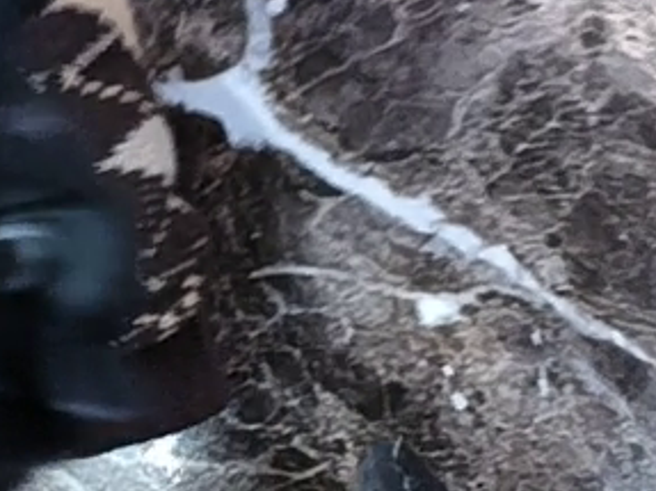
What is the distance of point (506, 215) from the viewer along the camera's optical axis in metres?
0.154

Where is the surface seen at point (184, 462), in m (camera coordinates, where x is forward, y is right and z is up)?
(0.154, -0.028, -0.045)

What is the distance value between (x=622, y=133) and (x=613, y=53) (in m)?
0.017

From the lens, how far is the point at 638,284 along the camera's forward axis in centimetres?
15.3

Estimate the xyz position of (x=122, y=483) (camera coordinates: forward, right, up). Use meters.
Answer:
(0.154, -0.041, -0.050)

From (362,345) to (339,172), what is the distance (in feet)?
0.113

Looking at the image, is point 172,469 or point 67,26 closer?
point 67,26

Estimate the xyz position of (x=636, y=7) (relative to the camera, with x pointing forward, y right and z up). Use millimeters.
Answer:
(155, 68, 48)

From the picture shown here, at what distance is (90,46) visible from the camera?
4.96 inches

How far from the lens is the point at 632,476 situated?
15.1 centimetres

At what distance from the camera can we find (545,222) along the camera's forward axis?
0.154 meters

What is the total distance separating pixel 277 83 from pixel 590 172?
0.219ft

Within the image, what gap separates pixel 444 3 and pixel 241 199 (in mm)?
59

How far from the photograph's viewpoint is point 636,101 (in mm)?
155

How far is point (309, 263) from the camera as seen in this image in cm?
15.5

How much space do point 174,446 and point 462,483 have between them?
0.192 ft

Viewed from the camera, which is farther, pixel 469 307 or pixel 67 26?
pixel 469 307

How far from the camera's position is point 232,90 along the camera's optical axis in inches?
6.18

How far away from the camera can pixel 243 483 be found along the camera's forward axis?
0.154 meters

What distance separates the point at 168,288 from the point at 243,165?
1.82 inches

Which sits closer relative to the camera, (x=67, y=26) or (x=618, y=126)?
(x=67, y=26)
